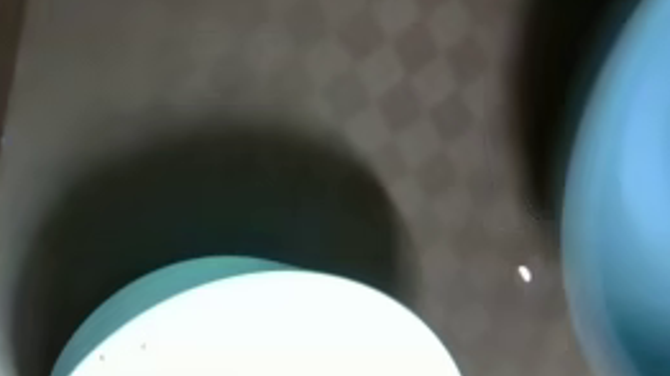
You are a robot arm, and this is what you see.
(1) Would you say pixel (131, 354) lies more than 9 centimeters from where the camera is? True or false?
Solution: True
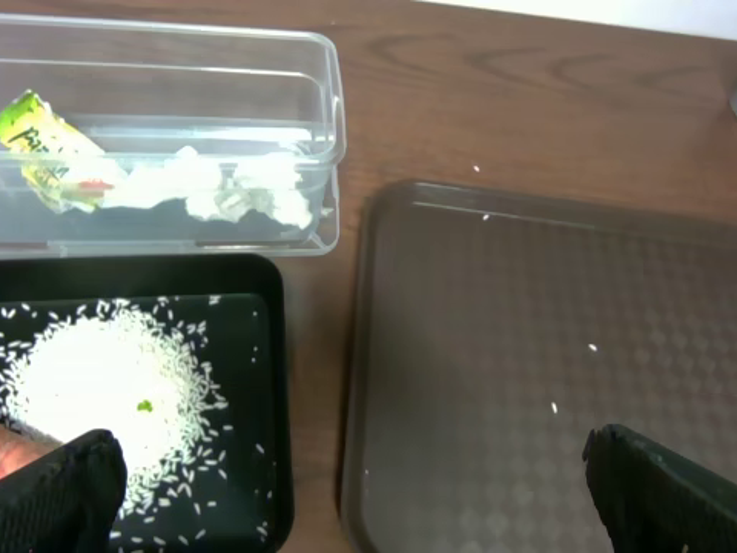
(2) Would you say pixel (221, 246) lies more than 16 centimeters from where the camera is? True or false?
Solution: True
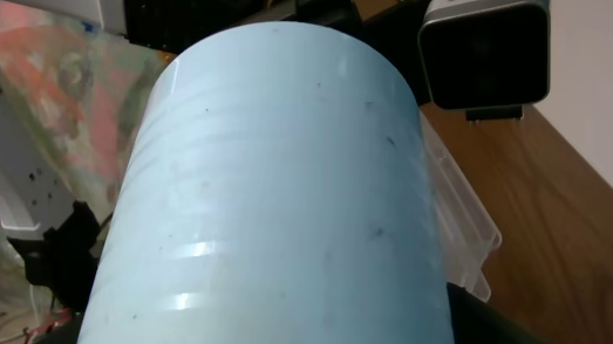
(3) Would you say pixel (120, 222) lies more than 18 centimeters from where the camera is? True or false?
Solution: False
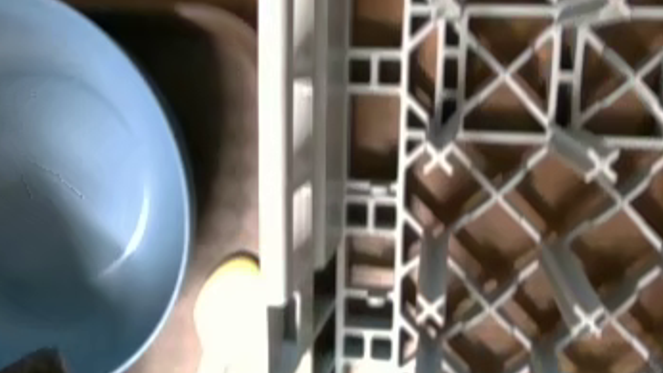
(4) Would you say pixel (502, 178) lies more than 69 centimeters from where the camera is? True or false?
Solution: False
